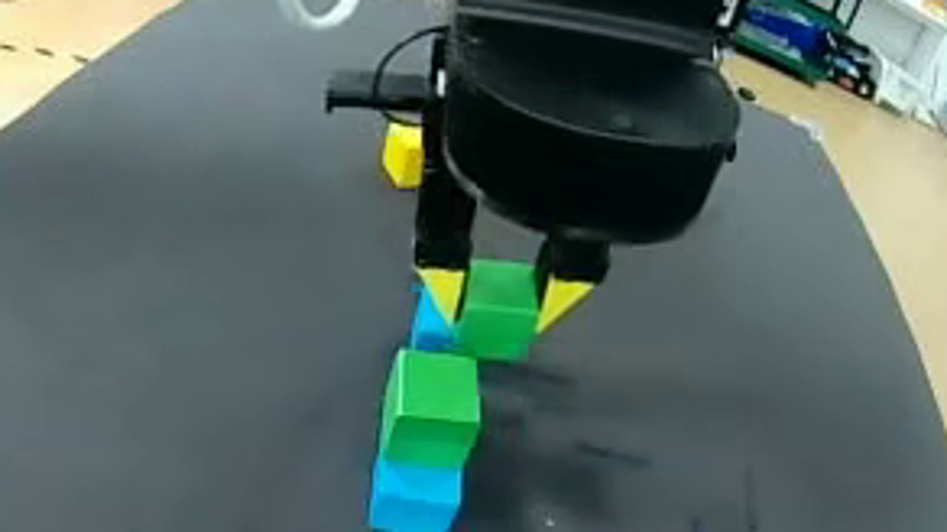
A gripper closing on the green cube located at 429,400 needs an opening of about 32mm.
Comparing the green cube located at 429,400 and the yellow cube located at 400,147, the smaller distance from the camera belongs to the green cube.
